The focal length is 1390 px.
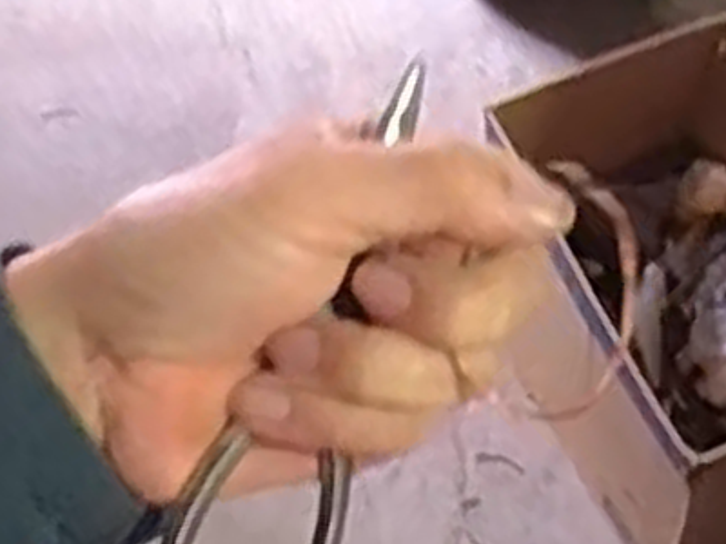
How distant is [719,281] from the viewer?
1127mm

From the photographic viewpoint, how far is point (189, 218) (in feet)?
1.034

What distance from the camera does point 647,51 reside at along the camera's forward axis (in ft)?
3.729

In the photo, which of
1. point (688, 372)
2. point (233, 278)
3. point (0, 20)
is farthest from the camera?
point (0, 20)

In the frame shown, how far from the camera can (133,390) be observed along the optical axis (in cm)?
32.5

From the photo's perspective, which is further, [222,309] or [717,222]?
[717,222]

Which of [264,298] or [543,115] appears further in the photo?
[543,115]

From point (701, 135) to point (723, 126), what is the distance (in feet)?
0.072

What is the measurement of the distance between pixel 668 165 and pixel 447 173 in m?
0.938

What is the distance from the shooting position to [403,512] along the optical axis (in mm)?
1168

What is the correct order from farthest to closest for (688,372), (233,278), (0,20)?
(0,20) > (688,372) > (233,278)

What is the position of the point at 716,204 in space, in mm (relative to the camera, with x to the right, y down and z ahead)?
(297, -57, 1160)

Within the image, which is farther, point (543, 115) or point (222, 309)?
point (543, 115)

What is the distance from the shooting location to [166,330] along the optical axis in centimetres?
31.7

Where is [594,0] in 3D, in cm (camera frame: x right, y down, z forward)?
(25.3, -29.7, 151.6)

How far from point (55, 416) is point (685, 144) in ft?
3.146

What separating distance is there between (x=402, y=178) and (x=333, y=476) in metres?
0.082

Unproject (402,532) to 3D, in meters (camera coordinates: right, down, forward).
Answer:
(0.032, 0.216, 1.155)

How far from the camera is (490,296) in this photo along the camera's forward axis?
1.038 ft

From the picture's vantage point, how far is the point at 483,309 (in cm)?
31.6

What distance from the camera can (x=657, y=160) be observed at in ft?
3.966

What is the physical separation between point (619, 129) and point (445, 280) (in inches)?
34.98

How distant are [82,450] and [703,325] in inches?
33.21
